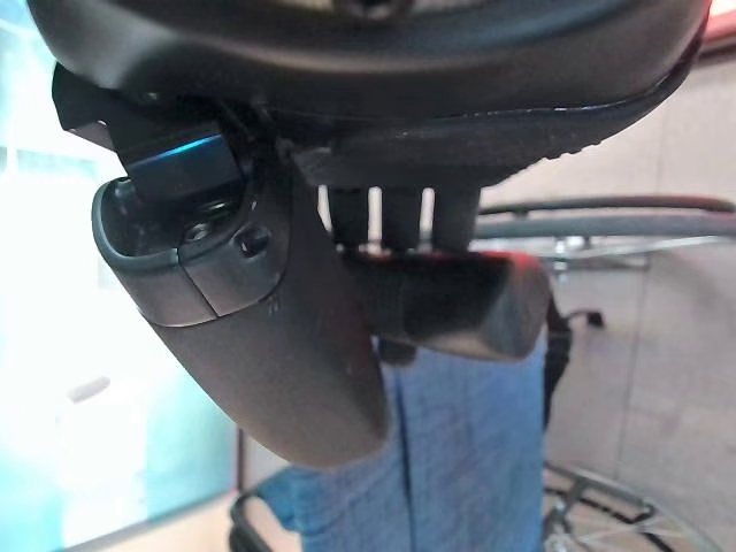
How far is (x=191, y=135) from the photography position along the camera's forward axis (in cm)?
4.9

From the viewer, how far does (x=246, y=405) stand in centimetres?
7.2

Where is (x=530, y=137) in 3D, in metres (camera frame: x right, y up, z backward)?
(0.026, 0.024, -0.055)

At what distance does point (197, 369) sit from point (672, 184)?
0.784 m

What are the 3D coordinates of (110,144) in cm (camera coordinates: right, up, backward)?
(-3.7, 2.1, -5.0)

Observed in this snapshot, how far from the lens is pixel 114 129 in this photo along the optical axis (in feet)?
0.158

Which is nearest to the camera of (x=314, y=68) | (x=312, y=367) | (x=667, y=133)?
(x=314, y=68)

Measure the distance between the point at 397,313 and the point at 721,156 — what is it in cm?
72.6

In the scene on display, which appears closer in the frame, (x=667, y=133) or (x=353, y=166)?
(x=353, y=166)

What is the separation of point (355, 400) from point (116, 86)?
0.224 ft

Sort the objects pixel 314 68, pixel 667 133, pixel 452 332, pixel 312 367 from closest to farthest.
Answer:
1. pixel 314 68
2. pixel 312 367
3. pixel 452 332
4. pixel 667 133

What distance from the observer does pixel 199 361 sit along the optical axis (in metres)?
0.064

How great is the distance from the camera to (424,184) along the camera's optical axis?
88 mm

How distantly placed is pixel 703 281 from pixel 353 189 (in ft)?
2.393

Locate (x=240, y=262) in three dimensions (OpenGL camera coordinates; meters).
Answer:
(-0.019, 0.004, -0.052)

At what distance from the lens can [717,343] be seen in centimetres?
56.8

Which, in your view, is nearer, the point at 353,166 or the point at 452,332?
the point at 353,166

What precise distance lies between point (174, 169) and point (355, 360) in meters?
0.048

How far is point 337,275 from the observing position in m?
0.068

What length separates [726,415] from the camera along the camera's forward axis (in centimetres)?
56.3

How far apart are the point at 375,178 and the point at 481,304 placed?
0.045 meters

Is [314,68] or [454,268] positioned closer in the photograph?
[314,68]

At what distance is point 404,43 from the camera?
0.039 metres
